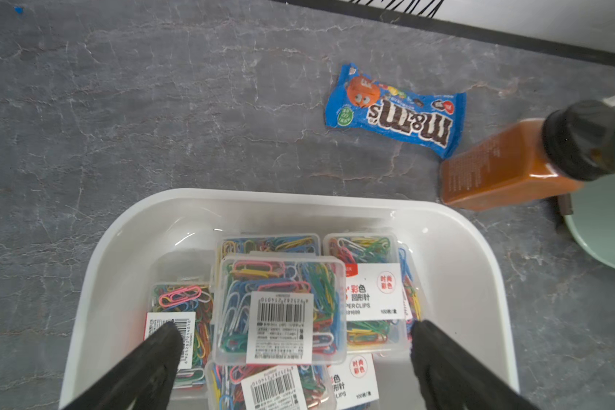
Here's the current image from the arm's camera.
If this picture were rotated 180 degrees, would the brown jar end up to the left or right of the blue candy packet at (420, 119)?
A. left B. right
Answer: A
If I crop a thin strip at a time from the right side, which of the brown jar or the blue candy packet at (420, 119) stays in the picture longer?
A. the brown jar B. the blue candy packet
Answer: B
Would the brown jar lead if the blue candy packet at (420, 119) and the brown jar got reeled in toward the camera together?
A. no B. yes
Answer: B
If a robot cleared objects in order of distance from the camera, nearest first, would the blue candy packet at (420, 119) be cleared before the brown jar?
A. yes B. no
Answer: B
